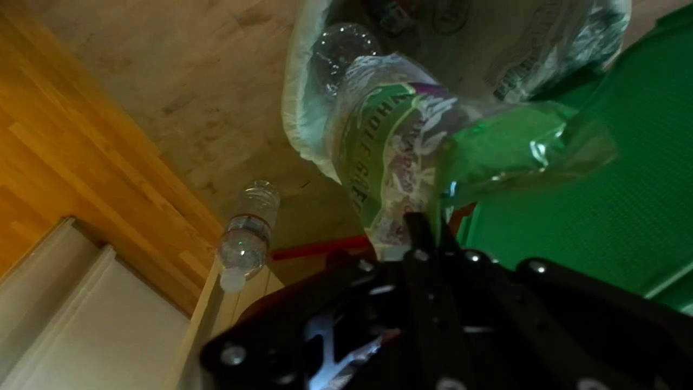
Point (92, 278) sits 65.1 in from the camera.
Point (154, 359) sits 70.9 in from the camera.
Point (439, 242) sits 5.5 in from the camera.
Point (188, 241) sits 71.1 in from the camera.
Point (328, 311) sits 4.0 in from the camera.
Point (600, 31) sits 11.3 in from the camera.
